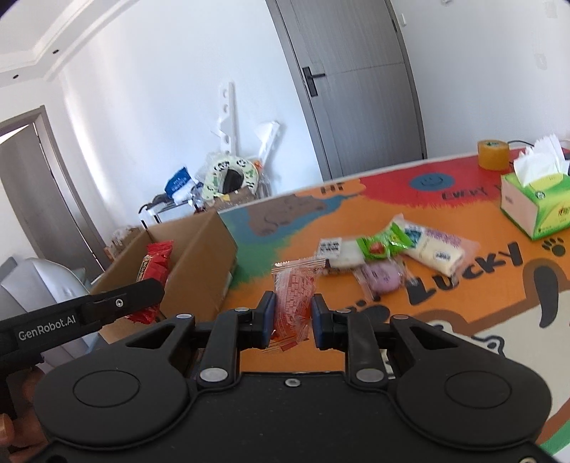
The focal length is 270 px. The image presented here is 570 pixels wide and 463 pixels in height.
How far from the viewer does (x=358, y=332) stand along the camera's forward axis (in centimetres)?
8.0

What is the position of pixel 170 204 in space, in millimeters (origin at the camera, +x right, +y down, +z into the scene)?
(-1041, -259, 2080)

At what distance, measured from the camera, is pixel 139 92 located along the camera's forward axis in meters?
1.701

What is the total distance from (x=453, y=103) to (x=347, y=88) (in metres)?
0.794

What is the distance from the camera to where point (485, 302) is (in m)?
0.217

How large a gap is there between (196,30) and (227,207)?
1.420 metres

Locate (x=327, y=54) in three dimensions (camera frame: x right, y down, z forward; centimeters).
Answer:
(24.1, -126.9, 154.5)

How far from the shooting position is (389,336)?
86 millimetres

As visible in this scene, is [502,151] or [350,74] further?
[350,74]

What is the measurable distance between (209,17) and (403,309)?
7.127 ft

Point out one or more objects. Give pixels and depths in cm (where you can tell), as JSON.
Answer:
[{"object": "red packet", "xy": [155, 264], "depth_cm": 17.6}, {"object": "tape roll", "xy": [493, 155], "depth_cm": 41.9}, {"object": "green tissue box", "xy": [534, 203]}, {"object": "clear orange-red snack packet", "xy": [294, 303]}]

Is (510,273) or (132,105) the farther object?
(132,105)

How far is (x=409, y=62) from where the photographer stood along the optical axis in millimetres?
1490

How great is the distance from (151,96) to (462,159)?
2.185 m

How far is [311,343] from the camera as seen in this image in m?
0.256

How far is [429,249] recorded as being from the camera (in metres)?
0.278

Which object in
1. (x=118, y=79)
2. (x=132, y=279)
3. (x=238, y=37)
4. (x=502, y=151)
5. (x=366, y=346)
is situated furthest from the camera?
(x=118, y=79)

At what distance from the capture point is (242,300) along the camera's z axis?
1.140ft
